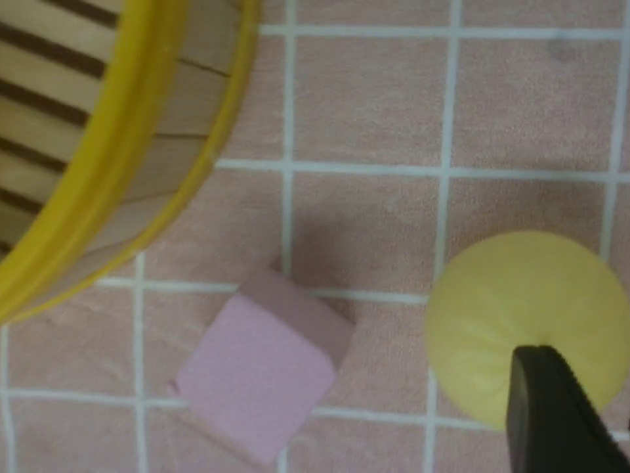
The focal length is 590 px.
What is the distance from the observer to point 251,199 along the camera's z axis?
19.7cm

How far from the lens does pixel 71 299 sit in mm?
217

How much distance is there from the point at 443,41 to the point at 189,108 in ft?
0.254

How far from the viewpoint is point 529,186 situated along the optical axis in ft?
0.581

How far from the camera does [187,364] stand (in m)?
0.169

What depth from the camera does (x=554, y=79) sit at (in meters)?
0.172

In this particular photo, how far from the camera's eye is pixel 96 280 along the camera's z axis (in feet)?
0.675

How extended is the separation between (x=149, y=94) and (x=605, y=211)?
13.1 centimetres

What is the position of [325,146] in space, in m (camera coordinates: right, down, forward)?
(0.003, -0.029, 0.190)

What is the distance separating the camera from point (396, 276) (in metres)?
0.190

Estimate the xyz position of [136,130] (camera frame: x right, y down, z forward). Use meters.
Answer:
(-0.040, -0.024, 0.139)

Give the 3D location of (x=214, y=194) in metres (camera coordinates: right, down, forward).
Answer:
(-0.033, -0.014, 0.200)

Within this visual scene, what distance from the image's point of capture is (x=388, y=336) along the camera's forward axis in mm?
193

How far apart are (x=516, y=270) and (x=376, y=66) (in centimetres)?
7.7

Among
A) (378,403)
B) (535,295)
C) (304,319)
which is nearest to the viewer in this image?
(535,295)

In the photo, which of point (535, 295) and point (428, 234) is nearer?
point (535, 295)

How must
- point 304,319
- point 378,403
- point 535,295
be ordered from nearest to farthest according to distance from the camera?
1. point 535,295
2. point 304,319
3. point 378,403

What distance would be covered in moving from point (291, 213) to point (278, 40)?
54 millimetres

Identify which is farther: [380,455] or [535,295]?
[380,455]

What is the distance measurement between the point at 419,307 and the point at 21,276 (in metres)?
0.112

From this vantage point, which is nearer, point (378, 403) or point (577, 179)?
point (577, 179)

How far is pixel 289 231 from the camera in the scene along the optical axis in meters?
0.196

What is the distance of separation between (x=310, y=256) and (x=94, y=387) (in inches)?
3.69
